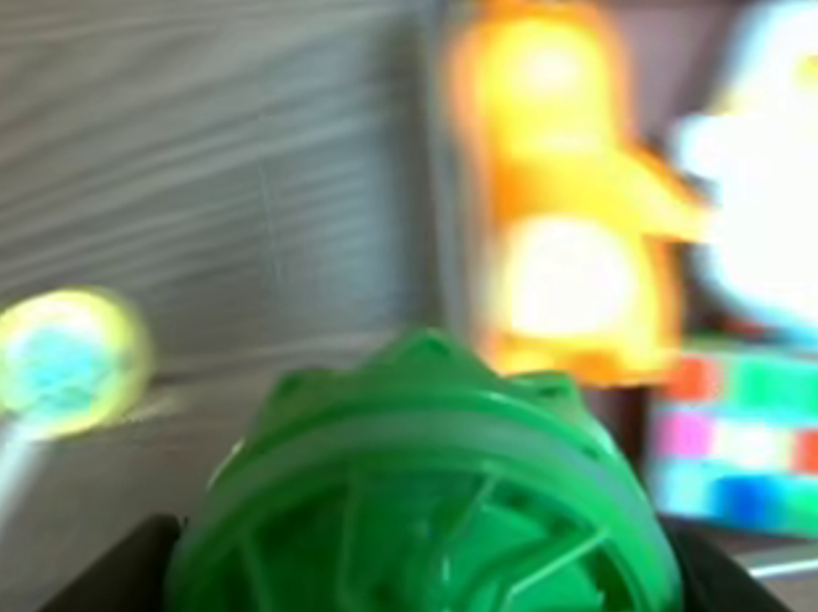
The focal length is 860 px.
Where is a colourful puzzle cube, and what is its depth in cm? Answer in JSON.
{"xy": [753, 452], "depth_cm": 27.4}
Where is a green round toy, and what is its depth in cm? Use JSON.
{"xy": [423, 584], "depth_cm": 7.4}
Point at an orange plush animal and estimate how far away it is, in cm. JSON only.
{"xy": [589, 204], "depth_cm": 27.0}
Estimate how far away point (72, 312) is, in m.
0.30
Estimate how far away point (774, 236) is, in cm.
28.3
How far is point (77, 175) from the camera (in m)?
0.31
